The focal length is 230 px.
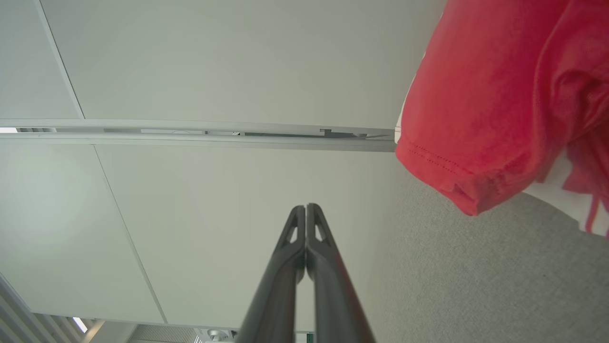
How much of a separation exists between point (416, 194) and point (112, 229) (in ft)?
3.54

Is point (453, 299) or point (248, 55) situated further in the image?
point (248, 55)

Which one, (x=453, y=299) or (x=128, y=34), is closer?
(x=453, y=299)

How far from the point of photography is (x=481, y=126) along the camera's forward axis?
13.2 cm

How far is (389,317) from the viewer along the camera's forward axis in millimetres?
408

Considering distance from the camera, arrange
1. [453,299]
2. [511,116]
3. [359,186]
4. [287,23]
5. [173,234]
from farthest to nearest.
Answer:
[173,234]
[359,186]
[287,23]
[453,299]
[511,116]

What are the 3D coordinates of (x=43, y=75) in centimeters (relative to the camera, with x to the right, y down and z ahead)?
(-78.5, -34.6, 66.6)

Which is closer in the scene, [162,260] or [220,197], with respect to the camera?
[220,197]

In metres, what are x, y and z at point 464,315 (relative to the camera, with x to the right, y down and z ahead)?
(0.152, 0.118, 0.215)

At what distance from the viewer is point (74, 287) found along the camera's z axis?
3.443ft

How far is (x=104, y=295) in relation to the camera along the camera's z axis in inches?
41.87

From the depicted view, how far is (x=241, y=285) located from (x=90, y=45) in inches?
38.65

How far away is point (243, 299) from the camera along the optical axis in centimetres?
107.8

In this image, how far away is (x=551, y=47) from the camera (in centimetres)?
10.0

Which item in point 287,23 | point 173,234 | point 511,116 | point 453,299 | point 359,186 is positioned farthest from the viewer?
point 173,234

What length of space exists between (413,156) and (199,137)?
712 millimetres

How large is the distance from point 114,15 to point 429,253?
0.90 m

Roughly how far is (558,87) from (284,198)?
75.6 cm

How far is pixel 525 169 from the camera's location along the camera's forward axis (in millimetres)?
108

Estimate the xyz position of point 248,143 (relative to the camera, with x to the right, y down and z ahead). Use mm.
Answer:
(-176, -149, 745)

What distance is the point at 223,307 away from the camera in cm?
111.2

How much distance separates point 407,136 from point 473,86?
0.06 meters

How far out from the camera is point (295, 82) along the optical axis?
65.6cm
